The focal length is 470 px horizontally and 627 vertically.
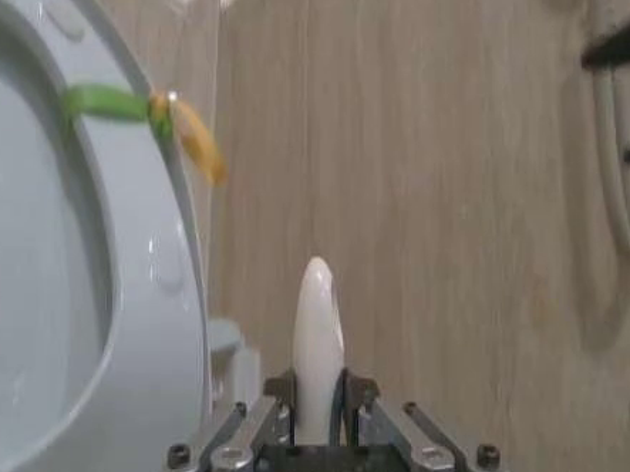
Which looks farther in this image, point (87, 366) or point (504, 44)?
point (504, 44)

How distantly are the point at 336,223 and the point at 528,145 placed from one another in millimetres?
293

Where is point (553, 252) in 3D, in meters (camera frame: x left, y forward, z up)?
(-0.276, 0.539, -0.014)

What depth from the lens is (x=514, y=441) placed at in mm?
537

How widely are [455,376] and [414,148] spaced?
0.247m

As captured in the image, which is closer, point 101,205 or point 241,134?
point 101,205

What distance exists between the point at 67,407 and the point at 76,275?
3.48 inches

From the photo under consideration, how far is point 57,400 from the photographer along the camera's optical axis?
0.388 m

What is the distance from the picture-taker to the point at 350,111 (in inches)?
29.80

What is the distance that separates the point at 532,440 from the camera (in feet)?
1.720

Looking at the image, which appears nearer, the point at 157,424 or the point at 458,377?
the point at 157,424

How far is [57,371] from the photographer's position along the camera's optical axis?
392mm

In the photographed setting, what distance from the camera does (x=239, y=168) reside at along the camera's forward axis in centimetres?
91.0

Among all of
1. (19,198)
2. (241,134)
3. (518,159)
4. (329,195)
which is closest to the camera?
(19,198)

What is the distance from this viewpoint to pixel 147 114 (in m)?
0.476

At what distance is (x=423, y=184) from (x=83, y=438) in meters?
0.488

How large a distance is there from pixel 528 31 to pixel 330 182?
32.6cm

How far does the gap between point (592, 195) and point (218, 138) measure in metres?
0.692

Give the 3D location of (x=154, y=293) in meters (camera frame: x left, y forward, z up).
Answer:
(0.144, 0.404, -0.038)

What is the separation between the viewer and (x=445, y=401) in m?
0.594

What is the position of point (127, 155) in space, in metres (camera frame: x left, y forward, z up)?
(0.183, 0.440, 0.058)

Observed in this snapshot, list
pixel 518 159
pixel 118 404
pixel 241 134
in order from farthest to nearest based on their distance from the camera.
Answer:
1. pixel 241 134
2. pixel 518 159
3. pixel 118 404

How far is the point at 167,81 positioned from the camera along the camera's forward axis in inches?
35.29
